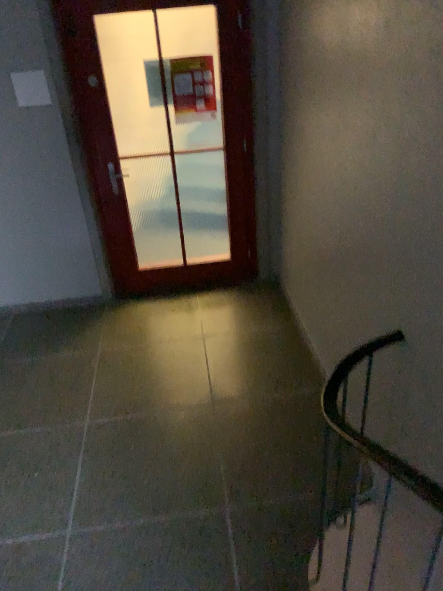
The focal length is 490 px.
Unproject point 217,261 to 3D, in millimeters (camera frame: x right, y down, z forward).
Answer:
(-29, -228, 3955)

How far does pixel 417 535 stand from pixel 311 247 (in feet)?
5.14

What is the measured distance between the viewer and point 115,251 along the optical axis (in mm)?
3793

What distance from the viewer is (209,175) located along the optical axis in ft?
11.8

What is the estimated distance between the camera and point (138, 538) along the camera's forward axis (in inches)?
85.0

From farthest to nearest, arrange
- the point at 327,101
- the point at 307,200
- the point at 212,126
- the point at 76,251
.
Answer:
1. the point at 76,251
2. the point at 212,126
3. the point at 307,200
4. the point at 327,101

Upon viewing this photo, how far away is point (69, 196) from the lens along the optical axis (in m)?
3.50

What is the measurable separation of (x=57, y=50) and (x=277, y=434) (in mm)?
2654

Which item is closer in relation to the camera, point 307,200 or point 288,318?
point 307,200

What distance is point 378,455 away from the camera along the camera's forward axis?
154 cm

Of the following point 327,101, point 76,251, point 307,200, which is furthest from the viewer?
point 76,251

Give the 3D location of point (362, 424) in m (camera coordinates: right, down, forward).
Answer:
(0.58, 0.56, 2.01)

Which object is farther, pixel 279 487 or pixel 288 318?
pixel 288 318

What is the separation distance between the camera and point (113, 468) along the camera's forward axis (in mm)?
2490

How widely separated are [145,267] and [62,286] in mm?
664

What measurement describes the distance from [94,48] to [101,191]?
0.94 m

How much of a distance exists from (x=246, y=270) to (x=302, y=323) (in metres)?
0.85

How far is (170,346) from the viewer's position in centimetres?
335

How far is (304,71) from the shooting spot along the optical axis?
2.58m

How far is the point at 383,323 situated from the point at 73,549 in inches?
64.5

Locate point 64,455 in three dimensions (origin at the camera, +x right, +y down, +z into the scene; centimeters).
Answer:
(-82, 88, 258)

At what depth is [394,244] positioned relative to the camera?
177 centimetres

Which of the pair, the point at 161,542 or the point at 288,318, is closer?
the point at 161,542
